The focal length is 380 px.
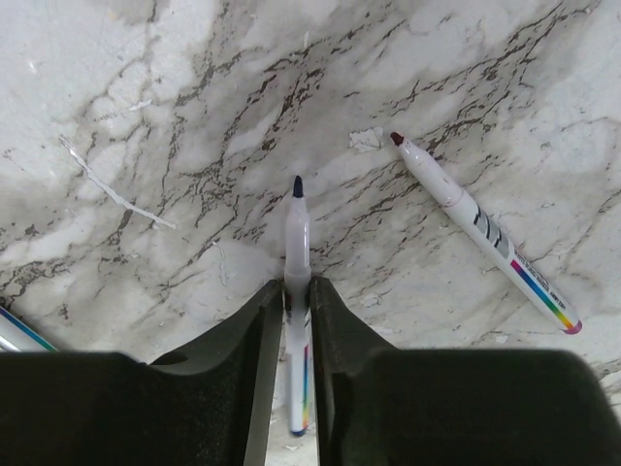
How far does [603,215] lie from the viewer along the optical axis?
150 millimetres

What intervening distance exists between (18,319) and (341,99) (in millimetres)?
146

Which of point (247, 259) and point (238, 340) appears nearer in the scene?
point (238, 340)

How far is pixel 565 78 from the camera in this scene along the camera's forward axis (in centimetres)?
12.0

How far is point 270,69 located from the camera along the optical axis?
0.110 m

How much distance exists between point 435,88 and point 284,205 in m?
0.061

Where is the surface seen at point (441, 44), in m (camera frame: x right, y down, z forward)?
(0.037, -0.057, 0.111)

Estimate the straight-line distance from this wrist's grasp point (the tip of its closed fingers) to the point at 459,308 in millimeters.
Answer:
75

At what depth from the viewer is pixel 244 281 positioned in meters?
0.147

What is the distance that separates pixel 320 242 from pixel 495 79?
0.078 m

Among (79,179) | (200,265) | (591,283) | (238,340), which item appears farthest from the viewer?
(591,283)

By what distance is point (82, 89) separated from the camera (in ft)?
0.351

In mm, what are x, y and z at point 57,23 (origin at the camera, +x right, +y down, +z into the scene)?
(-67, -56, 99)

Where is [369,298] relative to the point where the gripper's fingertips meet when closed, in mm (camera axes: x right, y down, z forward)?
(30, 7, 10)

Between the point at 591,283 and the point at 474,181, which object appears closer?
the point at 474,181

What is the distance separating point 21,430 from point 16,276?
13.6cm

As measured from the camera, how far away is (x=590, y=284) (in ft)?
0.555

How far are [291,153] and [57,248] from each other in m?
0.088

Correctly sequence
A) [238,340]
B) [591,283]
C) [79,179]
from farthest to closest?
[591,283] > [79,179] > [238,340]

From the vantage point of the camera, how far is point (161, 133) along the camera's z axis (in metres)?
0.116

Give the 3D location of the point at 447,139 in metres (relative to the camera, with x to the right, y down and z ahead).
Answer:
(0.045, -0.033, 0.127)

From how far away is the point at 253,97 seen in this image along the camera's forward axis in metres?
0.113

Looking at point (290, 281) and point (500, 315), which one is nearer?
point (290, 281)

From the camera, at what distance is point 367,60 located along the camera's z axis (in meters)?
0.111

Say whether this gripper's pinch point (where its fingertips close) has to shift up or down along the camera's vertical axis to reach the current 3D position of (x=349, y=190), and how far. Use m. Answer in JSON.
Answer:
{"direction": "up", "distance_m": 0.035}

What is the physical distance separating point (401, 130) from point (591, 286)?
0.399ft

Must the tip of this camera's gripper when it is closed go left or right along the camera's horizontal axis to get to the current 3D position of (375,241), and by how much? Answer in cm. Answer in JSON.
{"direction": "right", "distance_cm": 3.0}
